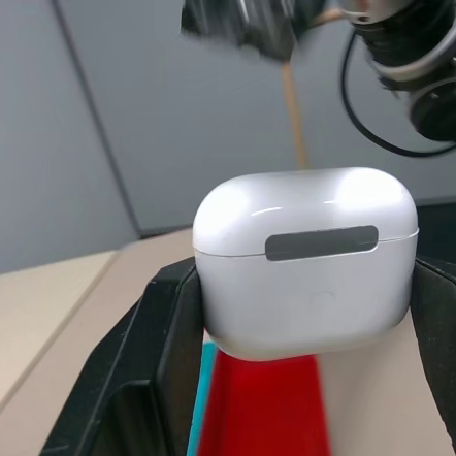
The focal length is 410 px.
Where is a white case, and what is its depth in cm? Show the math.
Position in the image: (306, 253)
Edges: (199, 275), (415, 245)
Size in the image = sqrt((415 - 199)**2 + (275 - 245)**2) = 218 px
Real size ~ 4.7 cm
Distance = focal length * real size / size in the image = 410 * 4.7 / 218 = 8.8 cm
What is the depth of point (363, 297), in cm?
8.9
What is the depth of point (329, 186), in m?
0.088
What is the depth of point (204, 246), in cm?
8.7
